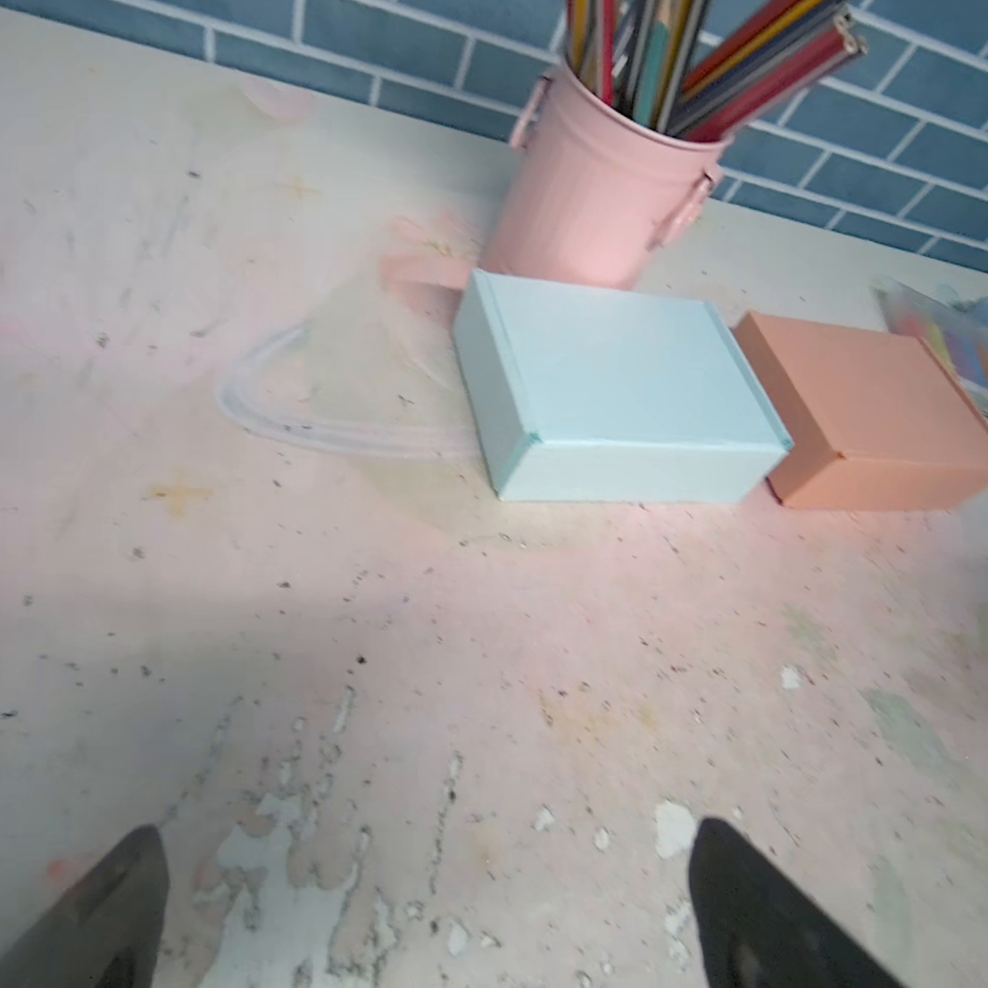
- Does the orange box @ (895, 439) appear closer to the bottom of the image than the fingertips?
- No.
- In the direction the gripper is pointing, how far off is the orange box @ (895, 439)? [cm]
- 25.5 cm more.
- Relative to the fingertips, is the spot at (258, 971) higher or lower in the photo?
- In the photo, the spot at (258, 971) appears lower than the fingertips.
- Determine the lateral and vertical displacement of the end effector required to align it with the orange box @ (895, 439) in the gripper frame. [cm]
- You'd move 27.3 cm right and 3.5 cm down.
